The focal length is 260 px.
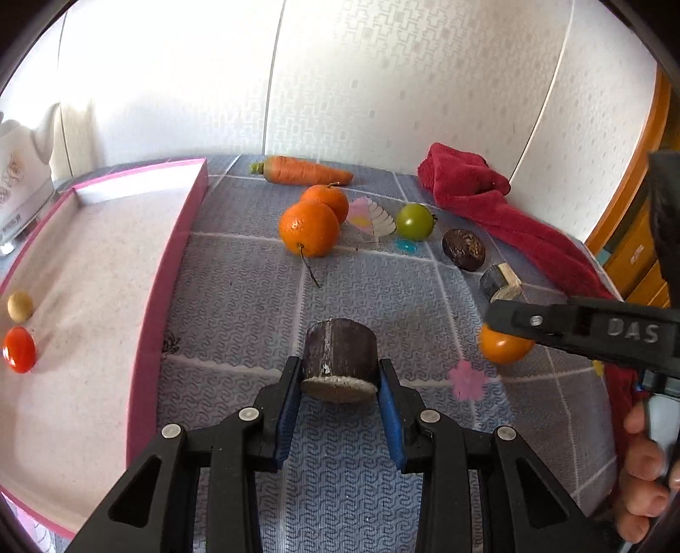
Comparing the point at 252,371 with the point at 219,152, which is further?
the point at 219,152

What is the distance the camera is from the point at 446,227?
254mm

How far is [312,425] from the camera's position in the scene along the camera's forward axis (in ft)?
0.367

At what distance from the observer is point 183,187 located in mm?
219

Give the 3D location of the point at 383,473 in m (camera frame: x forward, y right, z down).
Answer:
(0.101, 0.021, 0.082)

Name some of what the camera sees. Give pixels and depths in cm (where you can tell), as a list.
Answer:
- dark round fruit [463, 249]: 20.1 cm
- red cherry tomato [19, 349]
- carrot [304, 171]: 23.8 cm
- small tan round fruit [20, 306]
- green tomato [414, 220]: 20.6 cm
- grey-blue patterned table [263, 297]: 15.5 cm

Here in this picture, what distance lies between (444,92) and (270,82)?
0.224 m

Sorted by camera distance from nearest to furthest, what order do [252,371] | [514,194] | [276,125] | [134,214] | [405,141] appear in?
[252,371] < [134,214] < [276,125] < [405,141] < [514,194]

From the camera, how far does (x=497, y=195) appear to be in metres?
0.250

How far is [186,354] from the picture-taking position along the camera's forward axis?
120 millimetres

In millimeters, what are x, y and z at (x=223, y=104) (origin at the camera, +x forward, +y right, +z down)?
(243, -147, -247)

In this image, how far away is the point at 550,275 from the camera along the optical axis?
0.240 m

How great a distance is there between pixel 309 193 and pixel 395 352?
13.0cm

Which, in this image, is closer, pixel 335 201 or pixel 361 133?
pixel 335 201

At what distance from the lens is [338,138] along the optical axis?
0.301 metres

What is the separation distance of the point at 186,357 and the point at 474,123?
0.424 metres

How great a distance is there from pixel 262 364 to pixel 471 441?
0.101 meters

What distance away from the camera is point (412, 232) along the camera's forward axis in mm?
211
